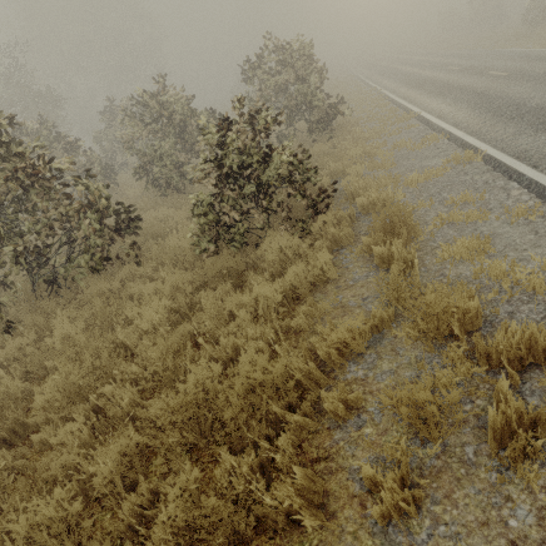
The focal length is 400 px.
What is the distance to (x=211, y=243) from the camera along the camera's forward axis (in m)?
7.21

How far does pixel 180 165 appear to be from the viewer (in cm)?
1462

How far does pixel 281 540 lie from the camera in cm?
297

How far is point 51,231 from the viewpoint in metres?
7.97

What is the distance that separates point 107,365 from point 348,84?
30.3 meters

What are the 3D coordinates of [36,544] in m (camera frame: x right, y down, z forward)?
(-1.96, 2.29, 3.56)

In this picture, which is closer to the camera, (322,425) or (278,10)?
(322,425)

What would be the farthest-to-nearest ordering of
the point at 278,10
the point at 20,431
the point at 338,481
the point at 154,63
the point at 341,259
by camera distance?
the point at 278,10 > the point at 154,63 > the point at 341,259 > the point at 20,431 > the point at 338,481

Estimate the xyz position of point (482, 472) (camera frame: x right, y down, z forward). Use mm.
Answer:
(1510, 1438, 2662)

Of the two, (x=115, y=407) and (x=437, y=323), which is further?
(x=115, y=407)

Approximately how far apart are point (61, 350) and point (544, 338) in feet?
20.0

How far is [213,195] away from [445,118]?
314 inches

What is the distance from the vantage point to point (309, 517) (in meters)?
2.79

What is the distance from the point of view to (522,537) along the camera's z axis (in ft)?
7.34

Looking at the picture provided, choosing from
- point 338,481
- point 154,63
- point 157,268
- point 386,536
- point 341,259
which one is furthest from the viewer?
point 154,63

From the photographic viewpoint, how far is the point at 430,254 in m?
5.48

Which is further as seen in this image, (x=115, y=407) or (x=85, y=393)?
(x=85, y=393)

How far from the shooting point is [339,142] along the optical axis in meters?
13.0

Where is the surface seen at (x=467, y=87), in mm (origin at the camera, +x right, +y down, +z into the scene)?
(7255, -6878, 14319)

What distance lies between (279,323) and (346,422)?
201 centimetres

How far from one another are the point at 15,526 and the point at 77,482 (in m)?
0.72

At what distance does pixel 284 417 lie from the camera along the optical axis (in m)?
3.85
